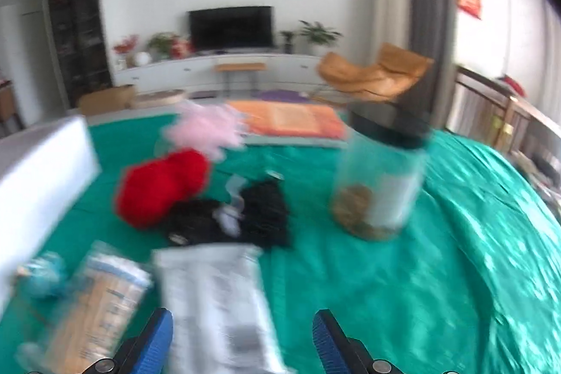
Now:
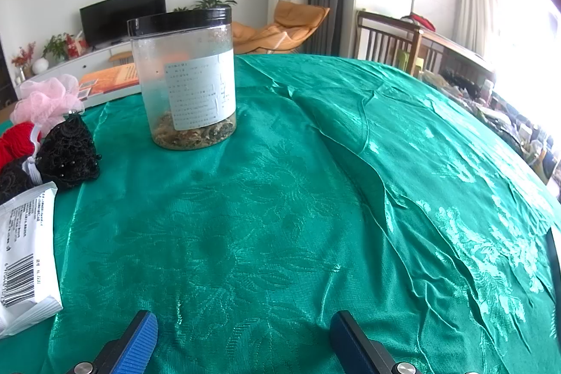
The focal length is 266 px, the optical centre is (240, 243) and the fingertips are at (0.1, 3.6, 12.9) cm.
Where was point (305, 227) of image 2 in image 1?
[447, 333]
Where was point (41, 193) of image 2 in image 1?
[246, 254]
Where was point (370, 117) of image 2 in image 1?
[486, 226]
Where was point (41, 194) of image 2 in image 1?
[246, 255]
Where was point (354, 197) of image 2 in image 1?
[474, 312]
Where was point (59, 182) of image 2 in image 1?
[256, 243]
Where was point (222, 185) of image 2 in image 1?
[401, 288]
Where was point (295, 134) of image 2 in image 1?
[441, 242]
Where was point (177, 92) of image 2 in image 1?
[385, 198]
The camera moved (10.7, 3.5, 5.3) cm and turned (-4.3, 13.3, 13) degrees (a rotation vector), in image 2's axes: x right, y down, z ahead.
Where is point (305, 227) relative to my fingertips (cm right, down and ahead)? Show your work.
In image 1: (447, 333)
Lens distortion: too large to triangulate
Estimated depth ≈ 15.3 cm
Right of the camera = (x − centre x) × depth ÷ focal length = (305 − 240) × 15.3 ÷ 266 = 3.7 cm
Down from the camera = (y − centre y) × depth ÷ focal length = (227 − 243) × 15.3 ÷ 266 = -0.9 cm
From the fingertips = (right, down, depth) − fingertips = (3.7, -0.9, 15.3) − (0.1, 3.6, 12.9) = (3.6, -4.5, 2.4) cm
Between the fingers? no
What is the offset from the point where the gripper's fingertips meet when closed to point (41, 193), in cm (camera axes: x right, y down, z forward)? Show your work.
In image 1: (246, 254)
Lens distortion: too large to triangulate
Estimated depth ≈ 15.6 cm
Right of the camera ≈ -15.0 cm
Down from the camera ≈ -3.8 cm
From the fingertips = (right, down, depth) − fingertips = (-15.0, -3.8, 15.6) − (0.1, 3.6, 12.9) = (-15.1, -7.4, 2.7) cm
Between the fingers? no
